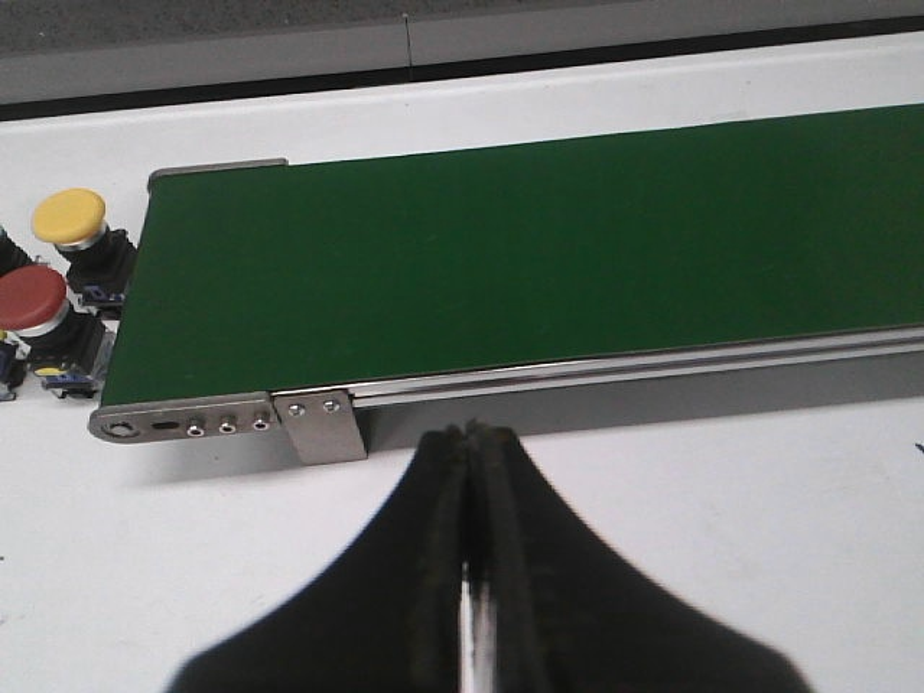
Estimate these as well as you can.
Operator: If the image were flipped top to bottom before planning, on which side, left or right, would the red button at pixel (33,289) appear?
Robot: left
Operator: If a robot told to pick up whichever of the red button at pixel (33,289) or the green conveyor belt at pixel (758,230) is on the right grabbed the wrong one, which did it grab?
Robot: the red button
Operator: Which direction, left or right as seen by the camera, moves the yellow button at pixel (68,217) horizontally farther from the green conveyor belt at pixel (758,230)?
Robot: left
